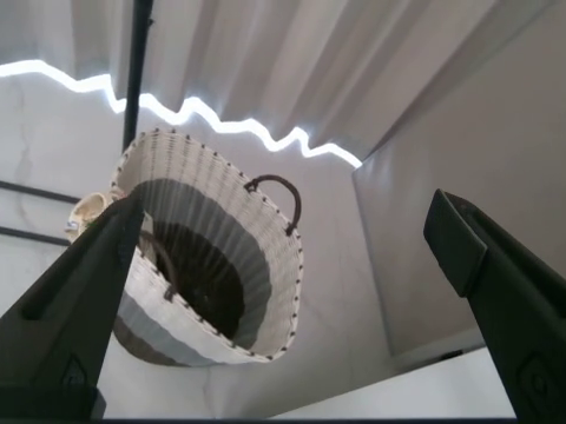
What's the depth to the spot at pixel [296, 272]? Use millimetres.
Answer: 755 mm
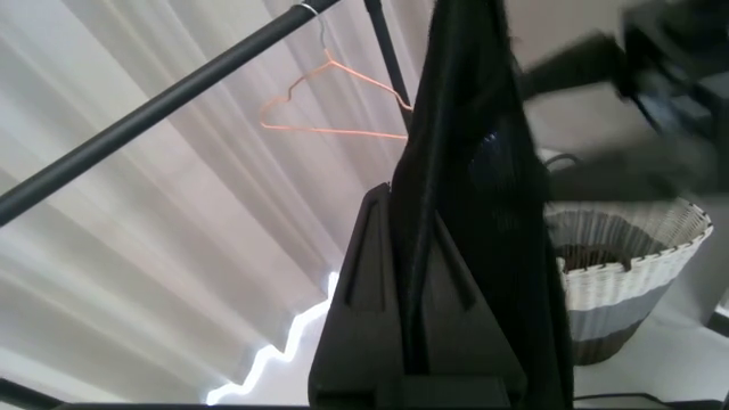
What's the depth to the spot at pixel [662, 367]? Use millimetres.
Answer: 983 mm
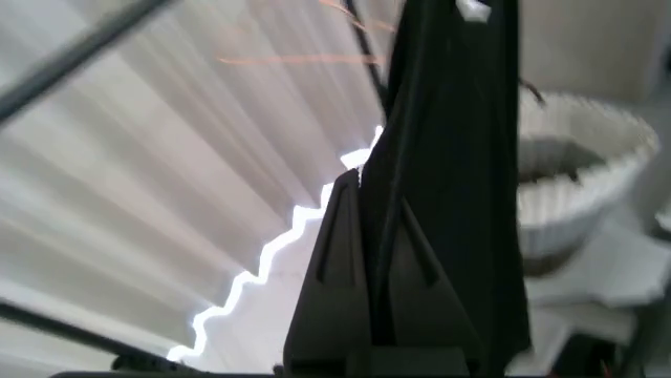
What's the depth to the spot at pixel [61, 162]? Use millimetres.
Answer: 858 mm
